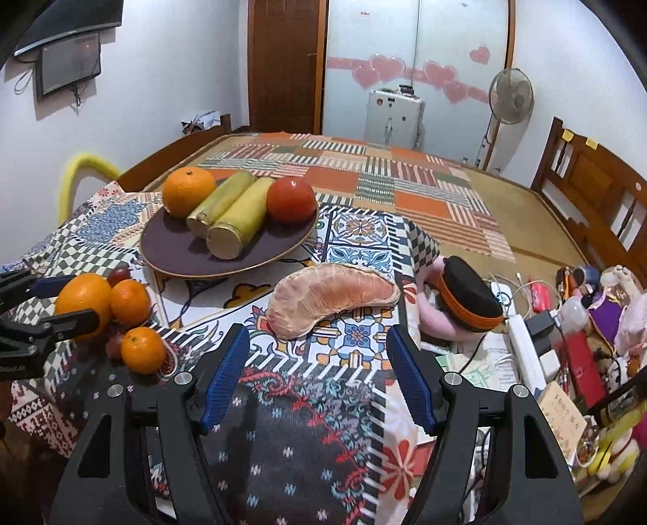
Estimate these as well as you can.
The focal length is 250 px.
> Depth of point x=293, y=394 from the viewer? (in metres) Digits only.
0.142
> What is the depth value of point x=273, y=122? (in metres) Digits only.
2.452
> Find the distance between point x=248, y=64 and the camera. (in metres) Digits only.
1.986
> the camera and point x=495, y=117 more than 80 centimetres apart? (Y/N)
Y
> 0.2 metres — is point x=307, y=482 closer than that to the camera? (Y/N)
Y
